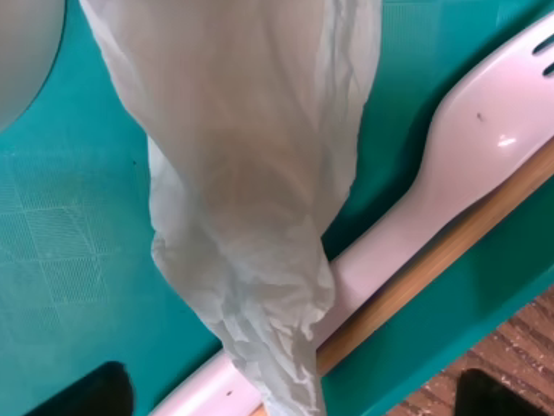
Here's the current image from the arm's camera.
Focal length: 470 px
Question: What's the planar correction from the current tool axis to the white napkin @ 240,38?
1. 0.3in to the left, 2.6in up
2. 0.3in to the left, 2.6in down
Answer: 1

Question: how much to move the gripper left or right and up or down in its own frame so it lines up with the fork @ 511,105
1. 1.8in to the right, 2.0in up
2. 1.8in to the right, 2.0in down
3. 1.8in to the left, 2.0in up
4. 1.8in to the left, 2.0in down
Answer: 1

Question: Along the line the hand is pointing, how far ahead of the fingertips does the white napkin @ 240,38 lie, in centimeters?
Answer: 1.2cm

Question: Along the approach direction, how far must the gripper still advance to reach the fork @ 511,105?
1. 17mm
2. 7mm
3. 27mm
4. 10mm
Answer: 3

